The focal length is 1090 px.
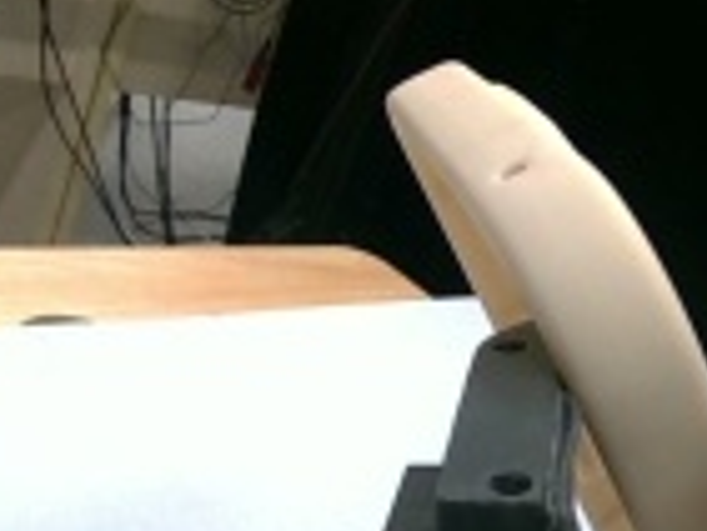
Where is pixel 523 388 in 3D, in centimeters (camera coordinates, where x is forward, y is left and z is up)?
(9.3, -1.5, -1.1)

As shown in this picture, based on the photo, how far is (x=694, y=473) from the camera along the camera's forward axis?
9.1cm

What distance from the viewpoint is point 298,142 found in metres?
1.596

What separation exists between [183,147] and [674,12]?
83.7 cm

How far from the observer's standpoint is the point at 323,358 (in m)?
0.524

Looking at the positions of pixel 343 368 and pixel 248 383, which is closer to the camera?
pixel 248 383

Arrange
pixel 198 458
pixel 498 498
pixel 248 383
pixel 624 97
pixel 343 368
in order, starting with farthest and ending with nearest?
pixel 624 97 > pixel 343 368 > pixel 248 383 > pixel 198 458 > pixel 498 498

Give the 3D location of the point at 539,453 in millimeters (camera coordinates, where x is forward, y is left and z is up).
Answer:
(81, -14, -14)

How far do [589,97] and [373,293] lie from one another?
0.964 meters

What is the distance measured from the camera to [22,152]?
70.47 inches

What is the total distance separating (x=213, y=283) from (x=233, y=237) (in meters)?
1.089

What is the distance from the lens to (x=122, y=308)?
53.8 cm

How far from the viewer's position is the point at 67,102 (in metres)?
1.698

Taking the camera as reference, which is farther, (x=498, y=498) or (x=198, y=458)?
(x=198, y=458)

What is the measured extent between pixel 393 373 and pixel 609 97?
1063 millimetres

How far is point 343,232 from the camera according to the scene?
162.0 centimetres

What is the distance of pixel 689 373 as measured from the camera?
0.092 meters

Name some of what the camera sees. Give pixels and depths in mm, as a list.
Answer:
- phone case (629,423): 92 mm
